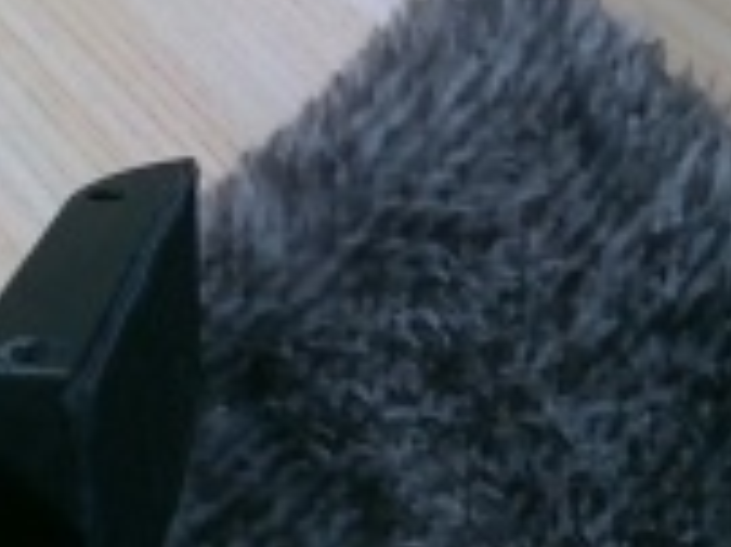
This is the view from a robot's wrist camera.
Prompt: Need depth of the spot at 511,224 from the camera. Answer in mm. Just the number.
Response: 99

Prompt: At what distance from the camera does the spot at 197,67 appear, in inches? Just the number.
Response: 5.9

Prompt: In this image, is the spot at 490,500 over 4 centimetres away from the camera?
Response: Yes.

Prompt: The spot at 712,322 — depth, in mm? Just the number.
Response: 97

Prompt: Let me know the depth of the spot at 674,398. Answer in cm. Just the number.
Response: 9.4

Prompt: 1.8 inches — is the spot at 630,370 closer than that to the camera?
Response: No.

